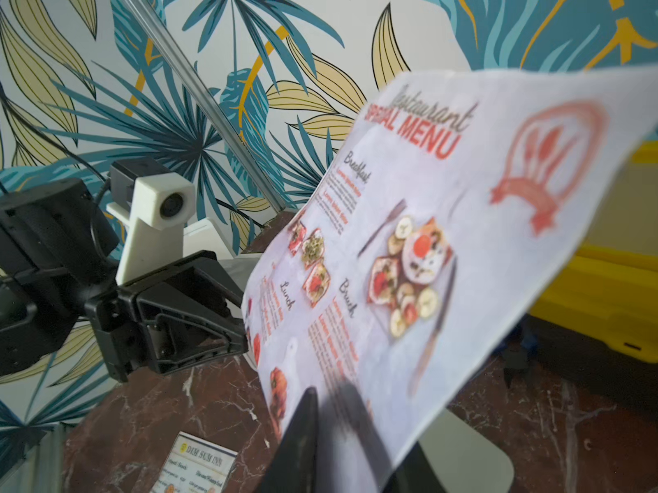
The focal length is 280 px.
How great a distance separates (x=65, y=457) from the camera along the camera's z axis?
60.2cm

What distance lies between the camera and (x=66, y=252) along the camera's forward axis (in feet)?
0.77

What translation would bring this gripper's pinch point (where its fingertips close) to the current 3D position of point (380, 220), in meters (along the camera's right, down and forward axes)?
(0.013, -0.059, 0.010)

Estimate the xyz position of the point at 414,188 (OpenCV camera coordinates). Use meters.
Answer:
(0.030, -0.019, 0.093)

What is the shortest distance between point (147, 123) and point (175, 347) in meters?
0.68

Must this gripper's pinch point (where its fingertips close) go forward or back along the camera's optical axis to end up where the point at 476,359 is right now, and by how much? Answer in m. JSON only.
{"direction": "back", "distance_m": 0.035}

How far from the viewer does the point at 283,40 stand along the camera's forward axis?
48.1 cm

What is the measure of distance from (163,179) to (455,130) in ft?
0.64

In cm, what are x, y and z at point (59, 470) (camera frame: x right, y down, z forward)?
(-52.6, 40.9, 58.4)

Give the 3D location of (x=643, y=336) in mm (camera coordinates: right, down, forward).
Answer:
(203, 54, 167)

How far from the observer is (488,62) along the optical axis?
309mm

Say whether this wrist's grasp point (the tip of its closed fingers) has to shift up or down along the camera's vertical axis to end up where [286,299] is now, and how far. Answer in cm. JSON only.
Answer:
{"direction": "up", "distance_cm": 2.4}

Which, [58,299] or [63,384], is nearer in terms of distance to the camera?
[58,299]

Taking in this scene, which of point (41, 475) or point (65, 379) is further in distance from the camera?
point (65, 379)

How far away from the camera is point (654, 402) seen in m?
0.21

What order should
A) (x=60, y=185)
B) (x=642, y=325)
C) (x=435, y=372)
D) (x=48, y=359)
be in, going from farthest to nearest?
(x=48, y=359)
(x=60, y=185)
(x=642, y=325)
(x=435, y=372)

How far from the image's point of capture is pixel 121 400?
64.2 cm

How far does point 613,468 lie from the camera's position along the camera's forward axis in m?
0.23

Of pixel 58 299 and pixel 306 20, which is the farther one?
pixel 306 20

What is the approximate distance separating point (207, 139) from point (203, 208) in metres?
0.18

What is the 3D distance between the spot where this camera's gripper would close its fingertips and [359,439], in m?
0.02

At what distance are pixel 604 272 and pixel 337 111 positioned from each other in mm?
452

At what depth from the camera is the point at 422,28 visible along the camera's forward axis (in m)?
0.33

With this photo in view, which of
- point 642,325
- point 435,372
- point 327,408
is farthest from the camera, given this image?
point 642,325

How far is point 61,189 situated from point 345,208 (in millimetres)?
243

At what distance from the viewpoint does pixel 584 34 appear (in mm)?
245

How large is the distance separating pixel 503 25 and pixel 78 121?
2.604 feet
